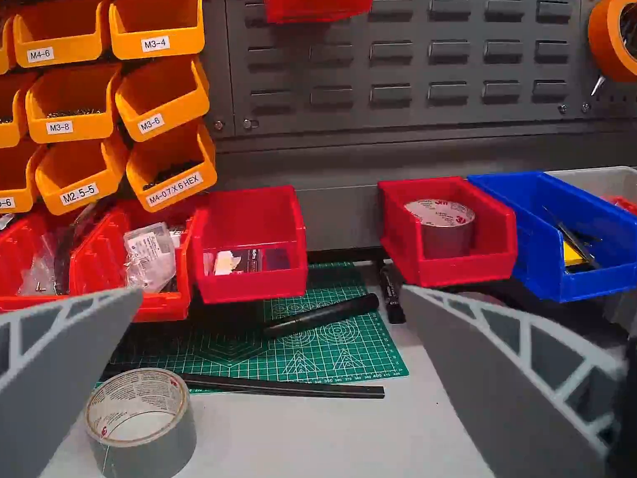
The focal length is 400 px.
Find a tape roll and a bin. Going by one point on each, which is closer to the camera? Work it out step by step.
Tape roll: at (138, 415), depth ≈ 34.8 cm
Bin: at (179, 83), depth ≈ 45.5 cm
Comparison: 34.8 < 45.5
Answer: tape roll
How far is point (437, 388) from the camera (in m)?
0.373
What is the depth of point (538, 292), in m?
0.364
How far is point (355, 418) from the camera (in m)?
0.348
